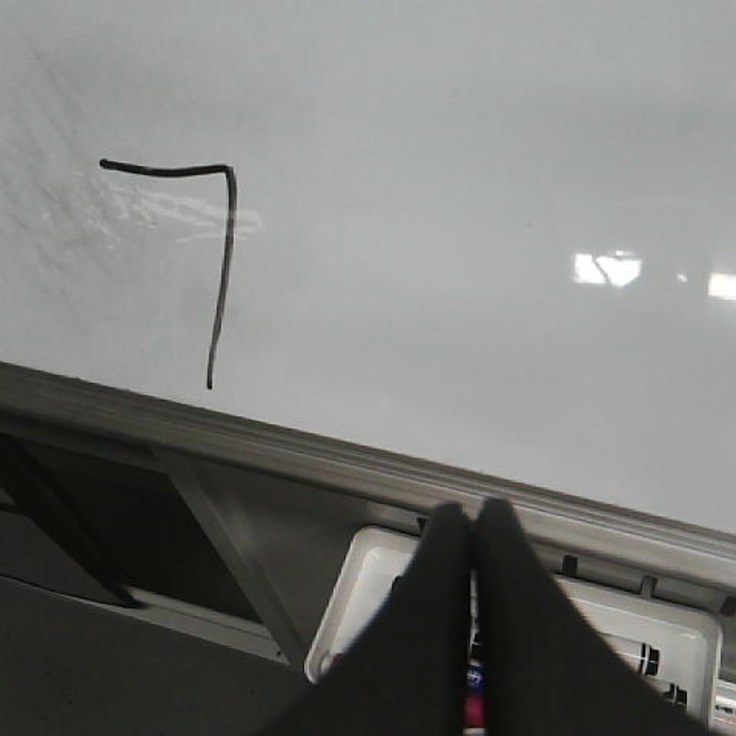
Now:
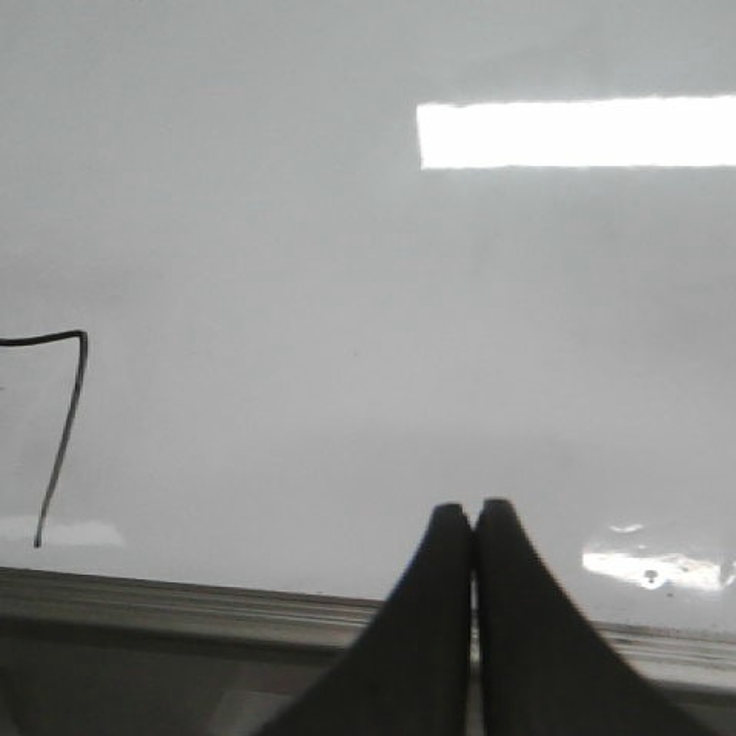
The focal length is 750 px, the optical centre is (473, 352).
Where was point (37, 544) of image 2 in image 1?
[209, 386]
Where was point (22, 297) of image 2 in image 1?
[161, 119]
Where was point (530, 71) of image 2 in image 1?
out of view
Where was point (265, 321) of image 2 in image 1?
[425, 173]
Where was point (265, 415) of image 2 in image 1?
[425, 283]
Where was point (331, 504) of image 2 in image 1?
[494, 386]
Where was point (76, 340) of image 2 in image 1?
[222, 175]
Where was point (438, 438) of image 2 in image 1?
[617, 331]
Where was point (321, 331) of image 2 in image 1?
[490, 191]
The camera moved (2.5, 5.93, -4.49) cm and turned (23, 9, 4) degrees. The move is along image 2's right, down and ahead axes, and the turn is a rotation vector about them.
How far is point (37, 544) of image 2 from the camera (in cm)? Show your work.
Match in image 1: (209, 386)
Lens distortion: small
Without the rotation = (209, 386) rotated by (-23, -9, -4) degrees = (40, 756)
Disparity in y = 756 - 544 = 212 px
Pixels from centre = 756 - 352 = 404 px
Depth = (focal length · move down - pixels from centre · move ahead) / disparity = (750 · 5.93 - 404 · (-4.49)) / 212 = (4447.5 - (-1813.96)) / 212 = 6261.46 / 212 = 29.5 cm
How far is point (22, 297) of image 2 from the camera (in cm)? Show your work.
Match in image 1: (161, 119)
Lens distortion: small
Without the rotation = (161, 119) rotated by (-23, -9, -4) degrees = (20, 449)
Disparity in y = 449 - 297 = 152 px
Pixels from centre = 449 - 352 = 97 px
Depth = (focal length · move down - pixels from centre · move ahead) / disparity = (750 · 5.93 - 97 · (-4.49)) / 152 = (4447.5 - (-435.53)) / 152 = 4883.03 / 152 = 32.1 cm
